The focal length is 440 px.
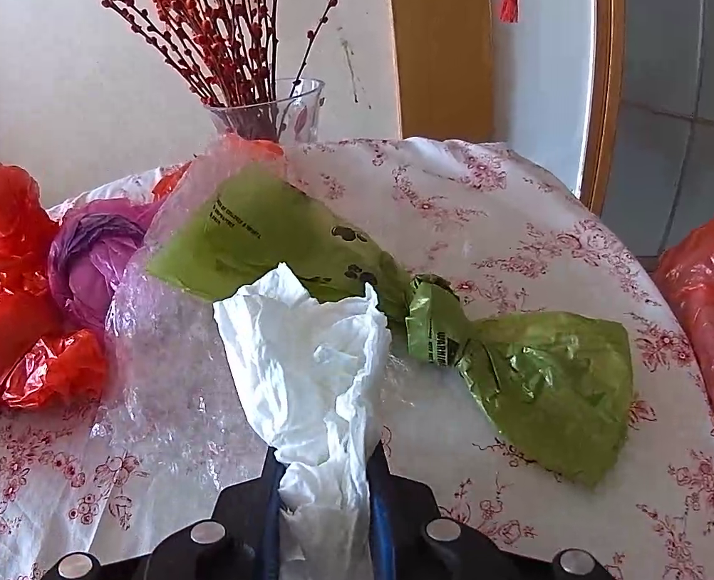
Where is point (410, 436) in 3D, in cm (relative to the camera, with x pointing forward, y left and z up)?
(15.0, -2.0, -5.2)

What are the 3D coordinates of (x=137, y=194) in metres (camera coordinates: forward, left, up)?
(0.315, 0.173, 0.081)

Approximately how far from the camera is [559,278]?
215 millimetres

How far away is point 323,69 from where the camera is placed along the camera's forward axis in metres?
0.676

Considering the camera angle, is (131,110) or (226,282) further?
(131,110)

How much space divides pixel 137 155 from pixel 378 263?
2.473 feet

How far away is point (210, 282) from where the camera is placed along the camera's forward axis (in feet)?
0.531

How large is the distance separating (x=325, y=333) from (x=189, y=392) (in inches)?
2.84

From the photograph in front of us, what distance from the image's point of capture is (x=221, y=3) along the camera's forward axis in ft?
1.139

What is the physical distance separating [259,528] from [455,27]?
0.741 metres

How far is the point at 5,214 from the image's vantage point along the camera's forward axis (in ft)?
0.542

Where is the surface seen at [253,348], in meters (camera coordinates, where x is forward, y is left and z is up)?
(0.103, 0.025, -0.014)

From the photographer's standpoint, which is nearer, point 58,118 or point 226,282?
point 226,282

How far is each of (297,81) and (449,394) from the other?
16.98 inches

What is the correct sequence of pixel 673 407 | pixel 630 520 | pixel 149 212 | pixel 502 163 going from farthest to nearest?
1. pixel 502 163
2. pixel 149 212
3. pixel 673 407
4. pixel 630 520

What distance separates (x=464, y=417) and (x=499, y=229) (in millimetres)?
137

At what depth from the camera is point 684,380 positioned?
15.3 centimetres

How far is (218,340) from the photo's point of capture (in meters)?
0.159

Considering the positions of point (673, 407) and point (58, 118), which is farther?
point (58, 118)

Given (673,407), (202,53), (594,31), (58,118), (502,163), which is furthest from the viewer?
(58,118)

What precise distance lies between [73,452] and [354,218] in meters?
0.205

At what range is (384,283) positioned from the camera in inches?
7.23

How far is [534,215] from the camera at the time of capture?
0.260 metres
